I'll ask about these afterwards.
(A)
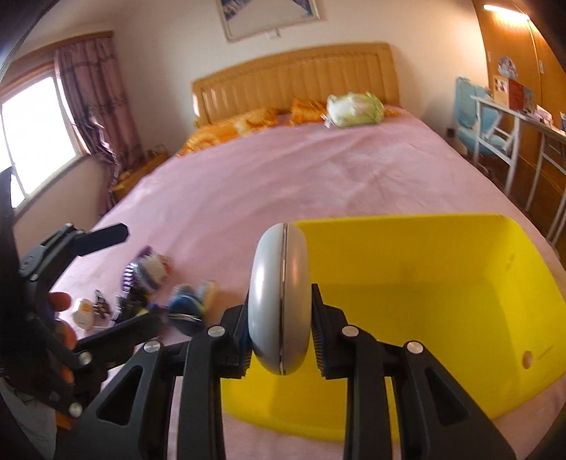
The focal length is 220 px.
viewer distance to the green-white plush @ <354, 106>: 94.5 centimeters.
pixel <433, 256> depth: 25.1 centimeters.
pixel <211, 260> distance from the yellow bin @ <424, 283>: 38.9 centimeters.
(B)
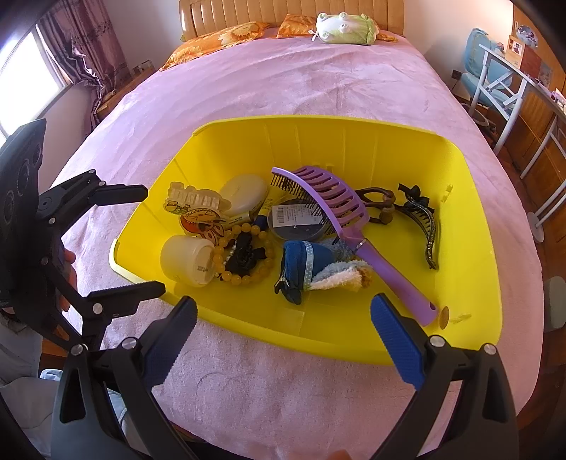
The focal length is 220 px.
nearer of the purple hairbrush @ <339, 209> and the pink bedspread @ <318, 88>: The purple hairbrush.
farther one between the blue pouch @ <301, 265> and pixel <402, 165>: Pixel <402, 165>.
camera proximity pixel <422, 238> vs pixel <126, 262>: Pixel <126, 262>.
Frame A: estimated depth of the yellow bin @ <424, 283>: 27.5 centimeters.
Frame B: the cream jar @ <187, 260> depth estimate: 22.0 centimeters.
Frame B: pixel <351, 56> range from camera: 60.6 centimeters.
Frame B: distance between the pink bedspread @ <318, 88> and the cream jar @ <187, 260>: 52.4 centimeters.
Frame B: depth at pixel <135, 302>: 10.8 centimeters.
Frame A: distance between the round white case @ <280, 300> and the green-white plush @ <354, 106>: 117.3 centimeters.
